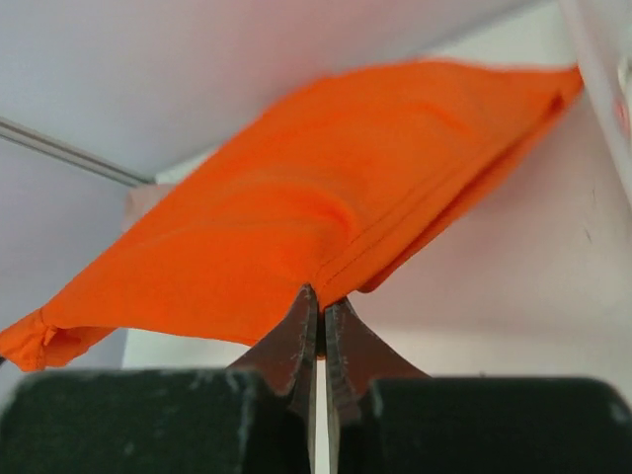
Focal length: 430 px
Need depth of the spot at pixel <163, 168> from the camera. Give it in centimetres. Seen from the camera, the spot at pixel <163, 168> lies at a depth of 92.6 centimetres.
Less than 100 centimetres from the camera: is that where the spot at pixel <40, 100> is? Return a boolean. True
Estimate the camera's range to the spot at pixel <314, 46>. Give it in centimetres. The distance from the camera to the spot at pixel <314, 46> is 58.1 centimetres.
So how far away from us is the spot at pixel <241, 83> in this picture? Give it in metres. Seen from the camera, the spot at pixel <241, 83> lies at a depth of 0.655 metres.
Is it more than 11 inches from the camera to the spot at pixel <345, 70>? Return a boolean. True
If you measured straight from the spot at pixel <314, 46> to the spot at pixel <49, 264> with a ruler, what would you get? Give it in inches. The actual distance between the spot at pixel <314, 46> and the spot at pixel <49, 264> is close to 25.4 inches.
